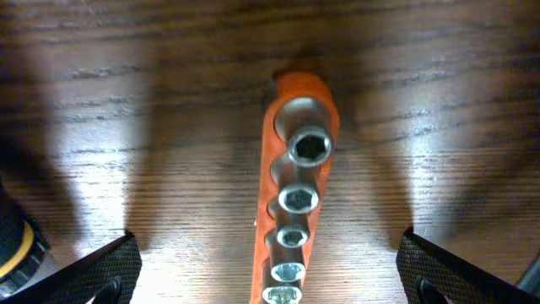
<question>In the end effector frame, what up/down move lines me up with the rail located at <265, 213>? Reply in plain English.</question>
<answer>On the wrist cam picture, the rail located at <265, 213> is away from where the fingers aim, vertically, by 25 mm up.</answer>
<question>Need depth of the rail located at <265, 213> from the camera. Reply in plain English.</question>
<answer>In this image, the depth of the rail located at <265, 213> is roughly 74 mm.</answer>
